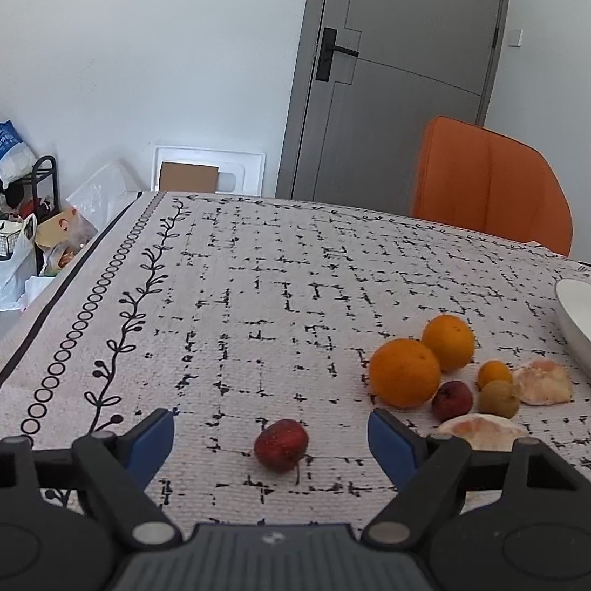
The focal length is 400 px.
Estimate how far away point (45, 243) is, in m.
1.404
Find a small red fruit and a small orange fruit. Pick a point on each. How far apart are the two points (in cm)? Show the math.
Small red fruit: at (280, 446), depth ≈ 17.3 cm
Small orange fruit: at (403, 368), depth ≈ 21.2 cm
Difference across the image ≈ 7.4 cm
Depth difference = 21.2 − 17.3 = 3.9 cm
Total distance = √(difference across the image² + depth difference²) = √(7.4² + 3.9²) = 8.4 cm
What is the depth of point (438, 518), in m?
0.065
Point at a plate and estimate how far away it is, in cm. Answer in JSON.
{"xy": [589, 312], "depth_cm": 34.8}
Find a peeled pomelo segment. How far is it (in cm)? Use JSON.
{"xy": [484, 431], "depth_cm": 19.4}
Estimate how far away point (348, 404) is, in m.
0.225
